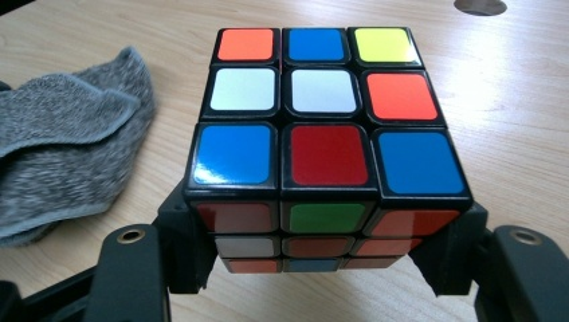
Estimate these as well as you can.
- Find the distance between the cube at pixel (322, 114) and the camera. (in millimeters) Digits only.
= 69
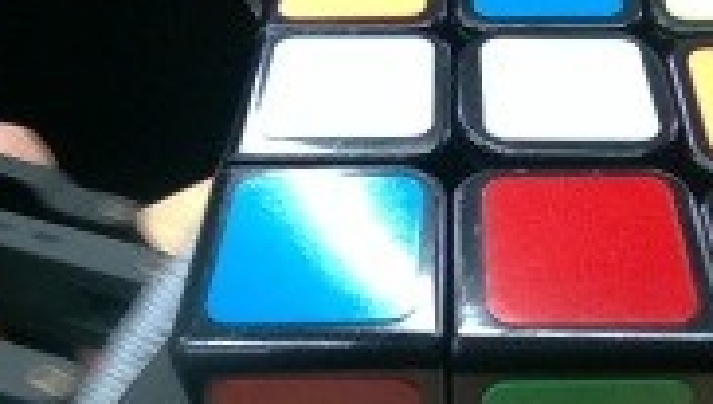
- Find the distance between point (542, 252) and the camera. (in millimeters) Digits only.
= 64
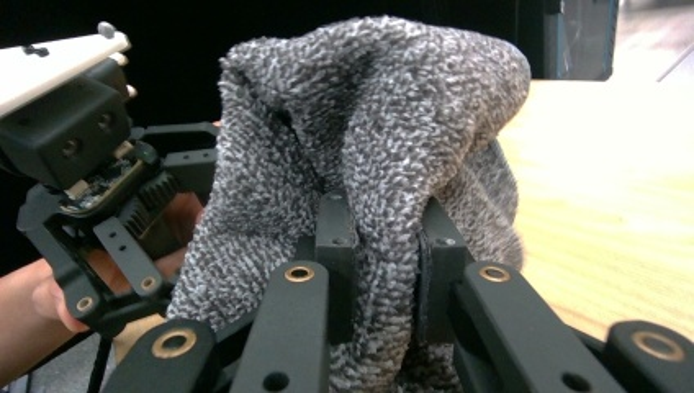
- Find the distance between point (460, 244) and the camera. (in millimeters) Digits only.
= 75
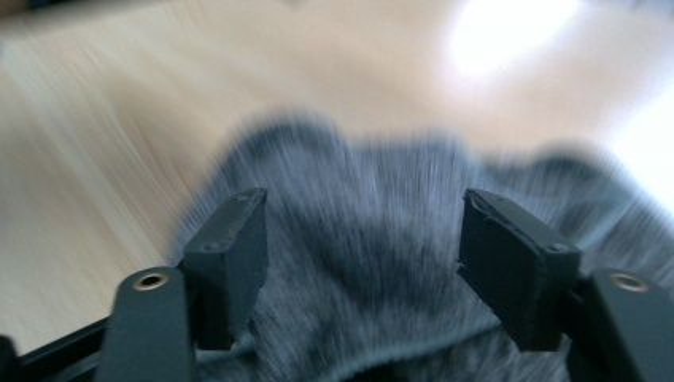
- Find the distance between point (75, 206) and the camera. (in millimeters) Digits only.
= 173
